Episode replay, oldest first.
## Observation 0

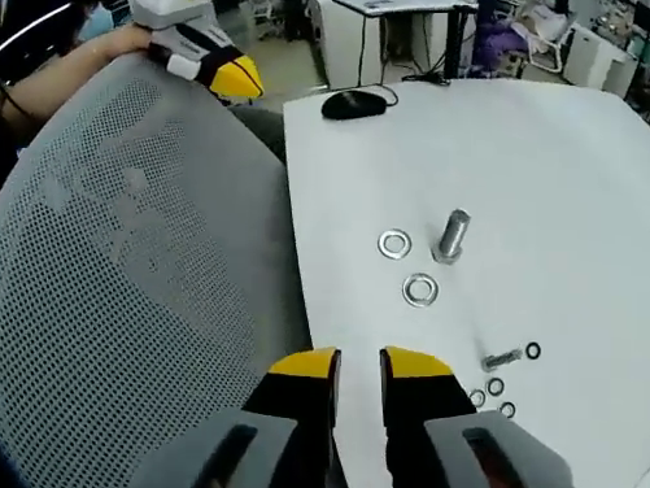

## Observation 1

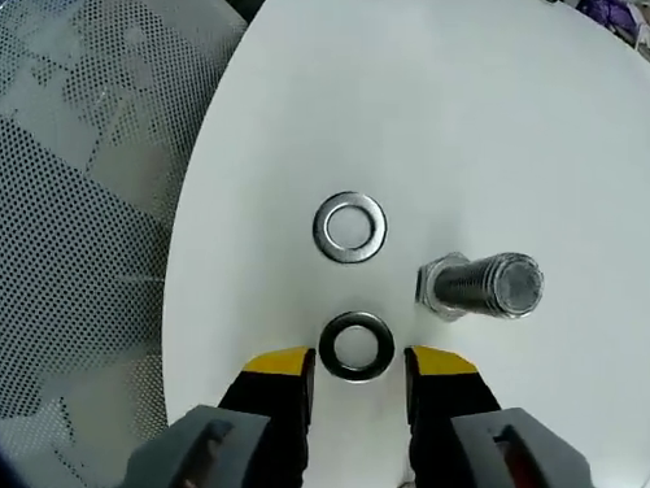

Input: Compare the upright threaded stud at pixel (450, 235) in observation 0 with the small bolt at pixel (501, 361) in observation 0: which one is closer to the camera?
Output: small bolt
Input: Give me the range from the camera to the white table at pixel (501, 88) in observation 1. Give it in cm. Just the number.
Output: 14.0
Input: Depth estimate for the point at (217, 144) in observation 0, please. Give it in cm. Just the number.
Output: 27.0
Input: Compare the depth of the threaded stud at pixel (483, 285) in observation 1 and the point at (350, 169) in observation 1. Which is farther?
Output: point at (350, 169) in observation 1
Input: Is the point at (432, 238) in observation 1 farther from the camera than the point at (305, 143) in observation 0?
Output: no
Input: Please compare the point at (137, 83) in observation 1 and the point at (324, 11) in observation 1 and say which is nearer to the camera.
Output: point at (137, 83) in observation 1
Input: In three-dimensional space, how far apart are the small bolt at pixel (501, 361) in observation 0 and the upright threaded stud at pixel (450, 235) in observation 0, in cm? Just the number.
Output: 12.5
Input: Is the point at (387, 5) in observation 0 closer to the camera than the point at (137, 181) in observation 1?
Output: no
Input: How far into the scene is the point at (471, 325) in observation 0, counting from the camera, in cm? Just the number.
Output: 23.1
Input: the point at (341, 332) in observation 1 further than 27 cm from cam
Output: no
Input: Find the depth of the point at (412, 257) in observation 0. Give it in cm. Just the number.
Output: 28.0
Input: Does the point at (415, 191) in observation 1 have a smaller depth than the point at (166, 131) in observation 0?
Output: yes
